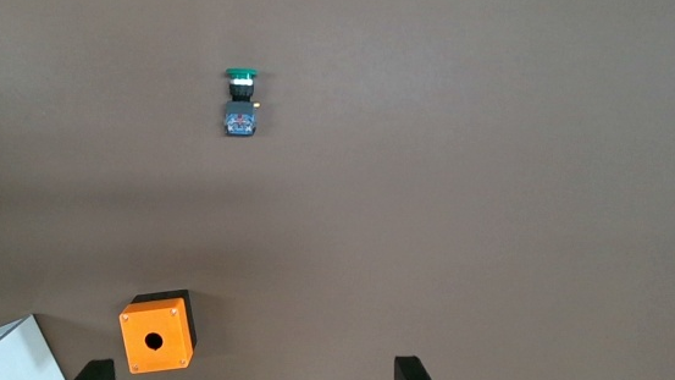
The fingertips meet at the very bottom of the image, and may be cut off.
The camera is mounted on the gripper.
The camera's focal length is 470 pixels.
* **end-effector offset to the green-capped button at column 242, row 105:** Left: 0.04 m, up: 0.12 m, forward: 0.41 m.
